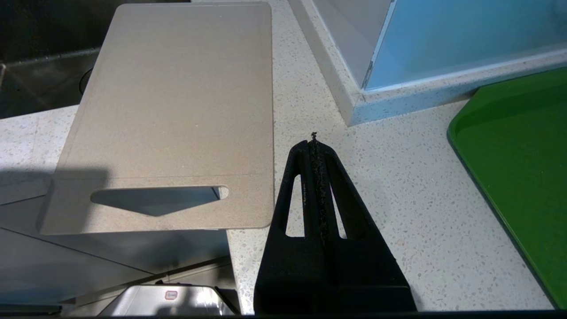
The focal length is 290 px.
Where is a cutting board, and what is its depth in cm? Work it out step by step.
Pixel: (172, 132)
Endpoints: (74, 119), (272, 116)
Size in the image = √((272 - 74)² + (119 - 116)²) = 198 px
Actual size ≈ 25.6 cm
Distance from the camera = focal length · actual size / size in the image = 290 · 25.6 / 198 = 37.5 cm
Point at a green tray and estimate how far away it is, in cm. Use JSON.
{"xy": [506, 133], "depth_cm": 35.3}
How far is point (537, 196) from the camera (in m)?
0.31
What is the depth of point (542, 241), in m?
0.29
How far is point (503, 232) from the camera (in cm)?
29.1
